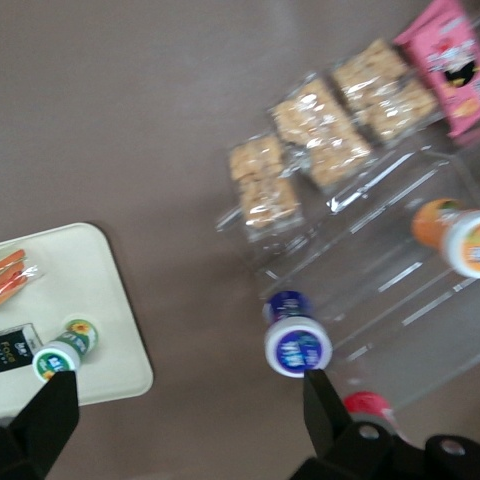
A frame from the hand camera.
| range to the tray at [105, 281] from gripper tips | 40.0 centimetres. |
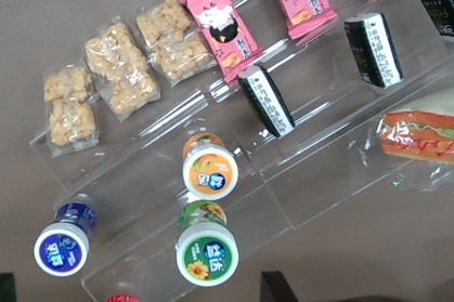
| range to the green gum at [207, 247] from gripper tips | 22.4 centimetres. |
